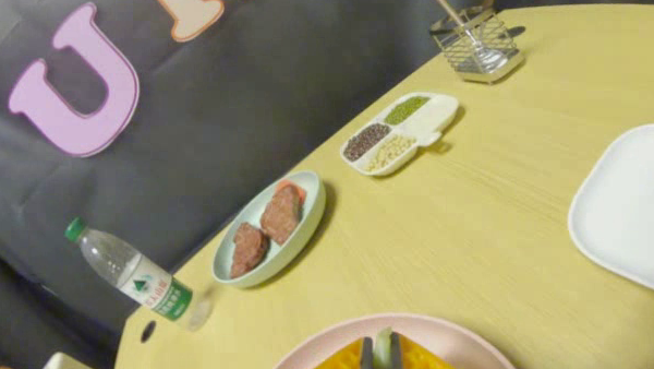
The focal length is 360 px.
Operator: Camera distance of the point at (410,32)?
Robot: 72.1cm
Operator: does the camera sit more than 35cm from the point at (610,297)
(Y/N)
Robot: N
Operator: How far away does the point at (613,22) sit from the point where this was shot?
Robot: 35.0cm
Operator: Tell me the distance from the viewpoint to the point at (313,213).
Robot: 41.3cm
